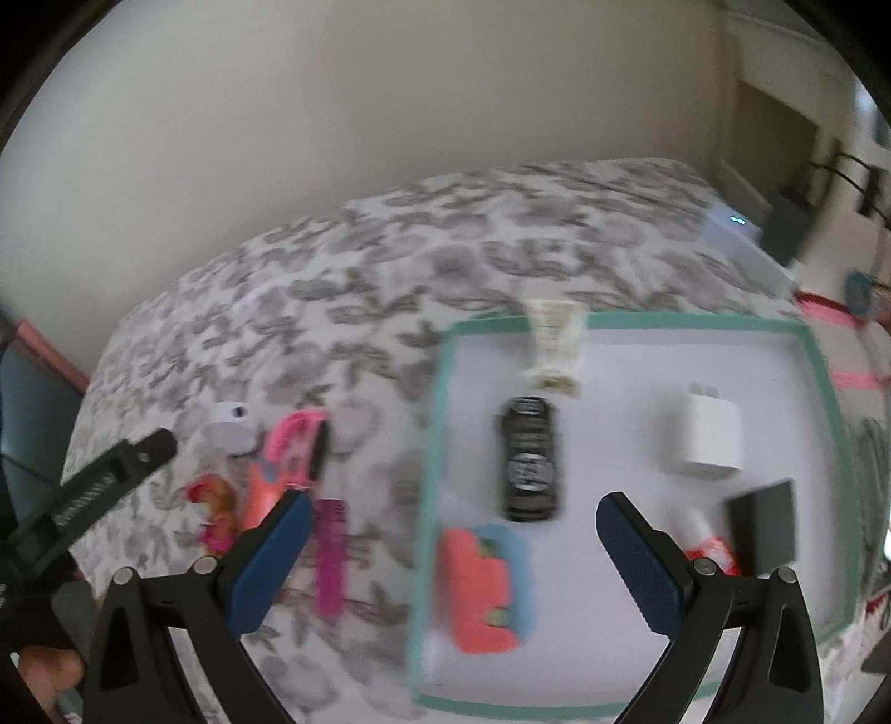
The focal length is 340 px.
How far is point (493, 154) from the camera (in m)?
0.396
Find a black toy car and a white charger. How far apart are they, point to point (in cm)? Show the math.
Black toy car: pixel (527, 421), depth ≈ 18.9 cm
White charger: pixel (710, 431), depth ≈ 15.2 cm
Offset across the image ≈ 10.3 cm
Depth offset = 18.9 − 15.2 = 3.7 cm
Straight-line distance = √(offset across the image² + depth offset²) = √(10.3² + 3.7²) = 10.9 cm
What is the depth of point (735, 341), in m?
0.192
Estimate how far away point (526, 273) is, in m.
0.276
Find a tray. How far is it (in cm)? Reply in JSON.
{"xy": [589, 652], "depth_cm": 13.7}
